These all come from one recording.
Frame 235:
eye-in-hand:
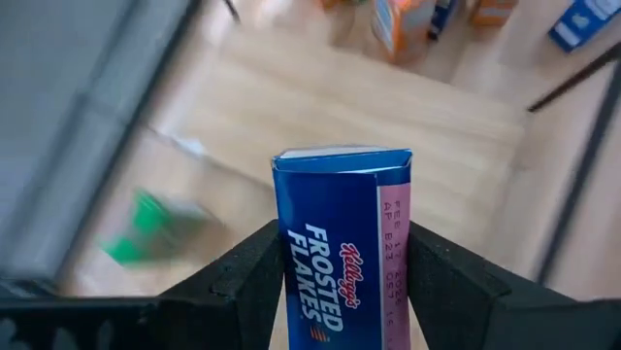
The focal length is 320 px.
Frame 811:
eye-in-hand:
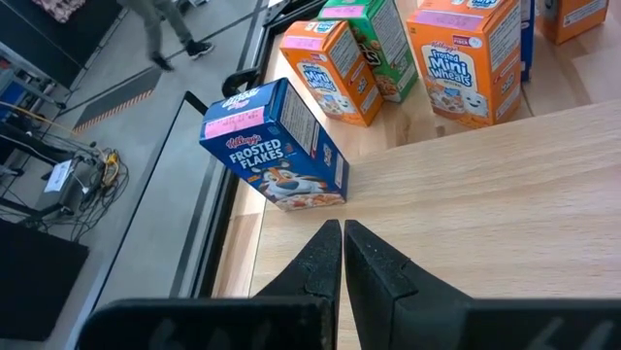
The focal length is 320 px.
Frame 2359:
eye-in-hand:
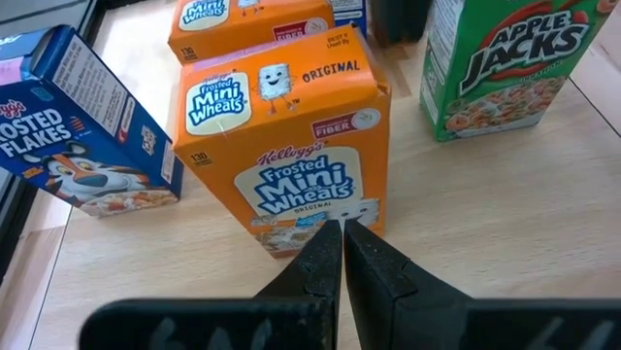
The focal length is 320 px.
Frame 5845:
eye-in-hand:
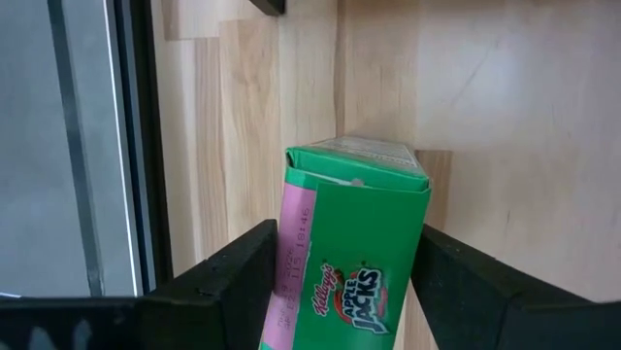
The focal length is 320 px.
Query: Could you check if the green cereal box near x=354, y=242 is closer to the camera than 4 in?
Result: Yes
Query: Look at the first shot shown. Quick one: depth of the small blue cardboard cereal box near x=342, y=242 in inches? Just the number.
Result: 3.4
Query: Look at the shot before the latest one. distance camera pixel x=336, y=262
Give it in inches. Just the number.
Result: 2.8
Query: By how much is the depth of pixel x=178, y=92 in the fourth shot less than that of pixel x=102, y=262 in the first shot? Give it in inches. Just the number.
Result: 9.1
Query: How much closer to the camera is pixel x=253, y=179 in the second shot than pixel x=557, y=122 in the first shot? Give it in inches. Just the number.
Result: 4.7
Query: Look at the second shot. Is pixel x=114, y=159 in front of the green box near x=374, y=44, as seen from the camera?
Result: No
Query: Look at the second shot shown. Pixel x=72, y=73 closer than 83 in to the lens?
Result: No
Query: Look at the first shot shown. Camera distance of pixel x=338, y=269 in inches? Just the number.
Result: 3.5
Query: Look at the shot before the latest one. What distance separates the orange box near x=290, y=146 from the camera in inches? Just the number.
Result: 4.3
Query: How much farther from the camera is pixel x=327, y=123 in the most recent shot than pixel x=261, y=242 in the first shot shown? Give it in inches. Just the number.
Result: 4.8
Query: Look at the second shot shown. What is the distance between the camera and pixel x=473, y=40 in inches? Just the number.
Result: 8.9
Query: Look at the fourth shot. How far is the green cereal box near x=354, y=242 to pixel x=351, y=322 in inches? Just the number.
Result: 0.9
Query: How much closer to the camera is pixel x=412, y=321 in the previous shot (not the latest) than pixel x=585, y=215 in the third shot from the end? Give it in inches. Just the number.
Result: 5.9
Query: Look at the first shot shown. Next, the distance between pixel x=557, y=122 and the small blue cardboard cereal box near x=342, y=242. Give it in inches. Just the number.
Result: 17.2
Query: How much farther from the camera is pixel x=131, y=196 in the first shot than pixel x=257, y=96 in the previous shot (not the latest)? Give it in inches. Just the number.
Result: 14.6
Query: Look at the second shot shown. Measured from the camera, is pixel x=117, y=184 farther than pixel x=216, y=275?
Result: Yes
